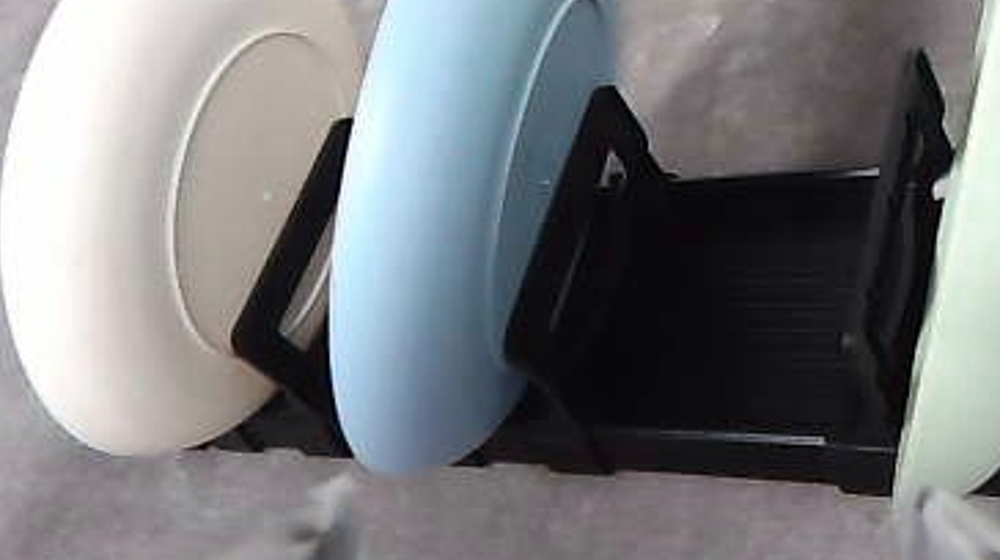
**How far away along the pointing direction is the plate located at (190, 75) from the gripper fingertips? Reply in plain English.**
Only counting the approach direction, the plate located at (190, 75) is forward of the fingertip plane by 0.274 metres.

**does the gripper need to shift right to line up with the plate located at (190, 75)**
No

